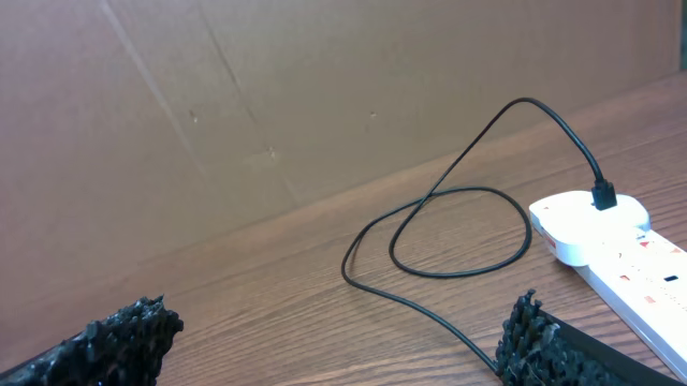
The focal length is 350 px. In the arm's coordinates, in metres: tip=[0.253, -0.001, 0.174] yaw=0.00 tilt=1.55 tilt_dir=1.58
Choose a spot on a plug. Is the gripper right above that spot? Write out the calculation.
Plug: at (602, 191)
Going straight down, the gripper lands: below the picture
Gap right in the picture ≈ 0.169 m
Gap up in the picture ≈ 0.171 m
Picture right, in the arm's axes = (cos(yaw), sin(yaw)) = (cos(0.00), sin(0.00)) = (1.000, 0.000)
Picture up, in the arm's axes = (-sin(yaw), cos(yaw)) = (0.000, 1.000)
Move = gap right * picture right + gap up * picture up = 0.169 * (1.000, 0.000) + 0.171 * (0.000, 1.000) = (0.169, 0.171) m
New position = tip + move = (0.253, -0.001) + (0.169, 0.171) = (0.422, 0.170) m
Distance to move = sqrt(0.169^2 + 0.171^2) = 0.240 m
Lined up (within 0.02 m)? 0.240 >= 0.02, so no
